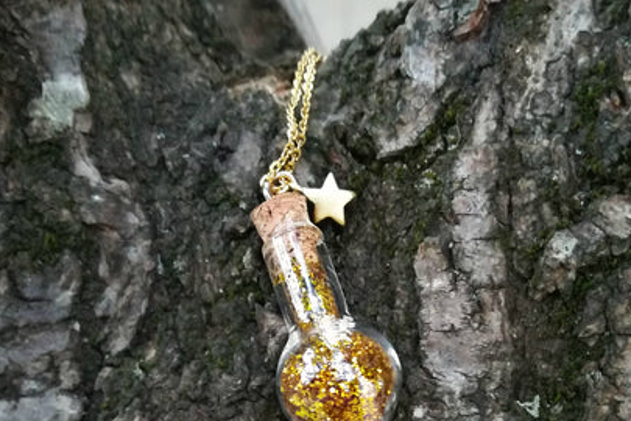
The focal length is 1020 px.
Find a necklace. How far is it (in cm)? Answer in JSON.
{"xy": [317, 312], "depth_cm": 13.1}
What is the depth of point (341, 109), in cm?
14.4
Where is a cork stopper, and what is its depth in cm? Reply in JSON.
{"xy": [279, 212], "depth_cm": 13.5}
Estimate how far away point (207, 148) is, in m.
0.14
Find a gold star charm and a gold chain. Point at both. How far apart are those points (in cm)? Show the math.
Gold star charm: at (329, 200), depth ≈ 13.7 cm
Gold chain: at (295, 127), depth ≈ 14.2 cm
Gap in the image plane ≈ 1.2 cm
Depth gap = 14.2 − 13.7 = 0.5 cm
Total distance = √(gap in the image plane² + depth gap²) = √(1.2² + 0.5²) = 1.3 cm
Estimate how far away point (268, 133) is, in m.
0.14
